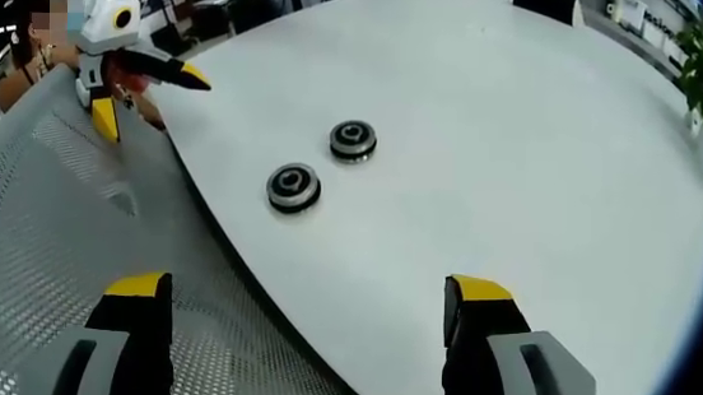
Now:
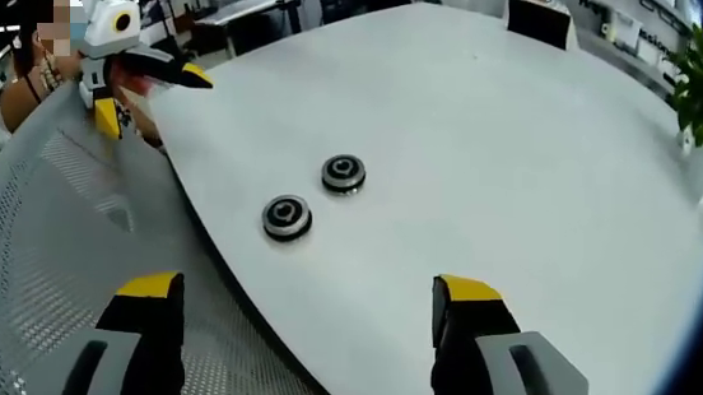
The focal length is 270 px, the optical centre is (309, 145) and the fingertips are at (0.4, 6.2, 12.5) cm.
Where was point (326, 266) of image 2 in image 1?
[334, 238]
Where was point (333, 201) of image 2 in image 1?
[342, 169]
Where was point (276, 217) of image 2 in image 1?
[282, 186]
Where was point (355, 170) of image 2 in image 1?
[365, 136]
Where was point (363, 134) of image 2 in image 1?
[371, 102]
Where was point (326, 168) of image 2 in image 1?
[334, 135]
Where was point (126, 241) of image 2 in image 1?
[129, 225]
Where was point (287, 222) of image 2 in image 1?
[293, 192]
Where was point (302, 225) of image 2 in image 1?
[310, 195]
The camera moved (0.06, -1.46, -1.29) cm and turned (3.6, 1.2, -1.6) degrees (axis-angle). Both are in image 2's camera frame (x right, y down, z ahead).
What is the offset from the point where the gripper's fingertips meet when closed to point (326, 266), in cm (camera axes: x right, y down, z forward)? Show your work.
In image 1: (334, 238)
Lens distortion: small
Corrected for the turn = (334, 238) rotated by (-3.6, -1.2, 1.6) degrees = (326, 258)
Parallax in y = 258 - 266 = -8 px, too small to triangulate
Depth by eye ~ 20.2 cm
Right of the camera ~ 1.4 cm
Down from the camera ~ 9.8 cm
From the fingertips = (right, down, depth) - fingertips = (1.4, 9.8, 20.2) - (0.4, 6.2, 12.5) = (1.0, 3.6, 7.7) cm
Would the fingertips close on that exact spot? no
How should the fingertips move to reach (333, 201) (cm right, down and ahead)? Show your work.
In image 1: (342, 169)
Lens distortion: too large to triangulate
Depth by eye ~ 25.5 cm
Right of the camera ~ 2.2 cm
Down from the camera ~ 5.5 cm
From the fingertips = (right, down, depth) - fingertips = (2.2, 5.5, 25.5) - (0.4, 6.2, 12.5) = (1.8, -0.7, 13.0) cm
Would the fingertips close on that exact spot? no
